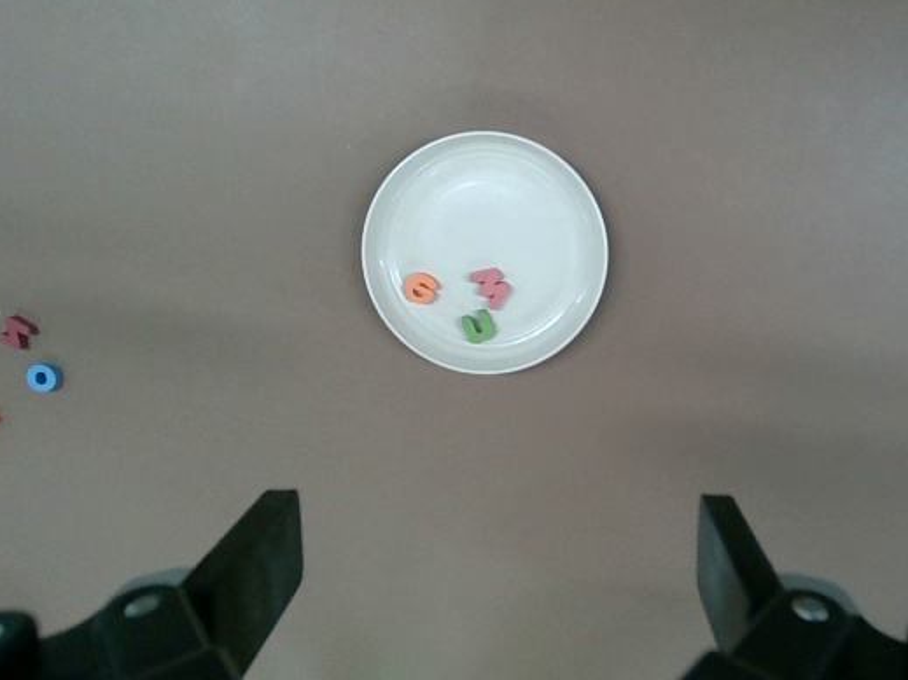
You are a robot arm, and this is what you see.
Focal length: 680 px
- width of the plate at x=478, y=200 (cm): 19.9
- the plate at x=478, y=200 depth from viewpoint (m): 0.558
